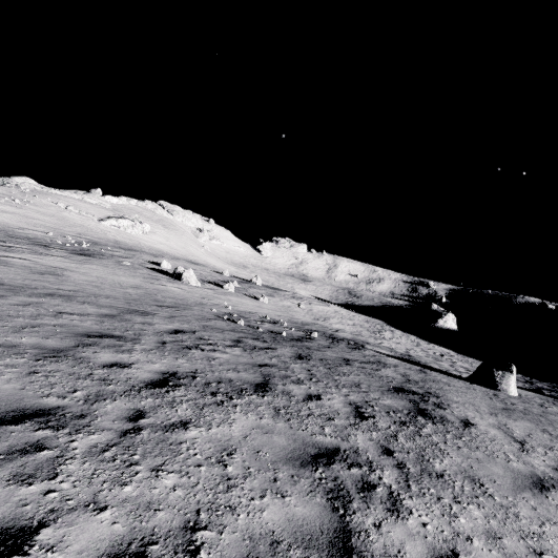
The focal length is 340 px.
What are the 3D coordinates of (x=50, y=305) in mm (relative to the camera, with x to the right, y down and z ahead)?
(-6773, 821, 9639)

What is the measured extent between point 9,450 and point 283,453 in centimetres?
328

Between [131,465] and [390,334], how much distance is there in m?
32.8

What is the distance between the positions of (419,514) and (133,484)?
3464mm

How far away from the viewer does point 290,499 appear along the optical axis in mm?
3809

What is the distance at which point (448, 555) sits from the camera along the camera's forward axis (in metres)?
3.62

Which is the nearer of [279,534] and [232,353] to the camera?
[279,534]

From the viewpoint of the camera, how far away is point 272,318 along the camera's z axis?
66.8ft

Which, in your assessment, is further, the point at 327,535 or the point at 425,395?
the point at 425,395

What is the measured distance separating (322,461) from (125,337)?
5755 millimetres

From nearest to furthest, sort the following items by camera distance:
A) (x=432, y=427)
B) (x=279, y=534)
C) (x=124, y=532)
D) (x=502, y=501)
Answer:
1. (x=124, y=532)
2. (x=279, y=534)
3. (x=502, y=501)
4. (x=432, y=427)

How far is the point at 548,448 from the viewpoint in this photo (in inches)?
322

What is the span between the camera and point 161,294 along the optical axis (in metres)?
17.9

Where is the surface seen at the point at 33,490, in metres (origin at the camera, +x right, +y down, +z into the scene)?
(-2.27, 1.96, 2.95)

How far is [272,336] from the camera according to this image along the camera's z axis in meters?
13.9

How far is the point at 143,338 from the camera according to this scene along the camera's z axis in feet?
28.1

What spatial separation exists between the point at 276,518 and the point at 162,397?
9.31 feet

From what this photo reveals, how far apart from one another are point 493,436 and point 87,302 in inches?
489

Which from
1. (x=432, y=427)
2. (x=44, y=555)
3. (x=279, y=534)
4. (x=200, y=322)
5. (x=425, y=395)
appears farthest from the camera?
(x=200, y=322)

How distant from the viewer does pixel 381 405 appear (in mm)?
8105

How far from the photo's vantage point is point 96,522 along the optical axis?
110 inches

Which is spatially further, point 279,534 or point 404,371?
point 404,371

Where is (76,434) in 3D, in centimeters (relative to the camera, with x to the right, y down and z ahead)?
(-246, 190, 391)
